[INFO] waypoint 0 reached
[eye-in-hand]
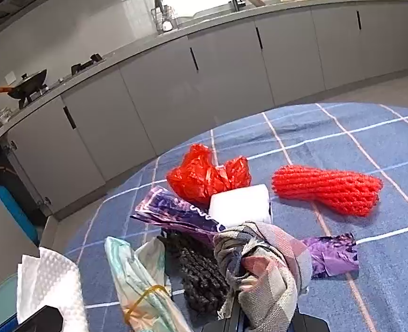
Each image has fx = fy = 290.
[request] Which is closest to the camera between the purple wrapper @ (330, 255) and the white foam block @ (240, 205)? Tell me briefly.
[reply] Looks like the purple wrapper.
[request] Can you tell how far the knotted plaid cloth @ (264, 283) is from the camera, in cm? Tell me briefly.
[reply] About 8.7 cm from the camera.
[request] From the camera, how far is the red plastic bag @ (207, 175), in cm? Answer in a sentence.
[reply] It's about 31.1 cm away.
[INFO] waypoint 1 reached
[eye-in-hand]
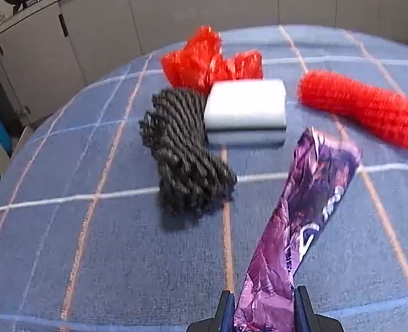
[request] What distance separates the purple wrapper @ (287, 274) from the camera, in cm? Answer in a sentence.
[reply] I'd estimate 11.3 cm.
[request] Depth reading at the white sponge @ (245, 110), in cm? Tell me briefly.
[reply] About 19.5 cm from the camera.
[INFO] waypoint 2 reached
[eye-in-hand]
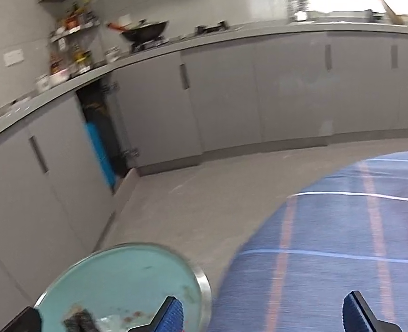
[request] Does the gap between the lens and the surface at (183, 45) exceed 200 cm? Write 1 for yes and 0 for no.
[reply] 0
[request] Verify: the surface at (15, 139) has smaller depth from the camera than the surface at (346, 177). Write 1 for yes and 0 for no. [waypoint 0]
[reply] 0
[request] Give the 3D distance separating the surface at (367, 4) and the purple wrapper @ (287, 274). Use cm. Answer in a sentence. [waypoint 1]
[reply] It's about 223.8 cm.
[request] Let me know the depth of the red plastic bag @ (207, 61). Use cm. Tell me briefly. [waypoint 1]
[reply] Somewhere near 24.3 cm.
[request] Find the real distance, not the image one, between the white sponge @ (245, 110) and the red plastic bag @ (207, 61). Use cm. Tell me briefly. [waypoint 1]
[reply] 7.7 cm or so.
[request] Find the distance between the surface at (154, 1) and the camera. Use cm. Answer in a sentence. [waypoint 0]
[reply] The depth is 195.7 cm.
